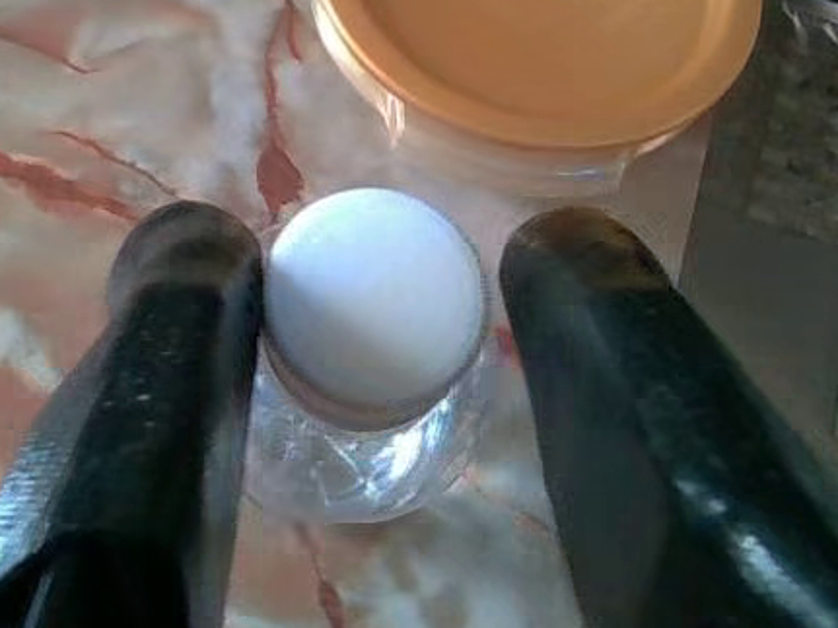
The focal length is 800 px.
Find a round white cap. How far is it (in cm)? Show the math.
Position in the image: (374, 280)
Opposite edges: (368, 188), (382, 411)
Span in the image = √((382 − 368)² + (411 − 188)²) = 223 px
Real span ≈ 2.7 cm
Distance = focal length × real span / span in the image = 800 × 2.7 / 223 = 9.7 cm
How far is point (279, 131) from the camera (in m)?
0.26
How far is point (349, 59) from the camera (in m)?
0.21
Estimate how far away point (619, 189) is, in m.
0.25
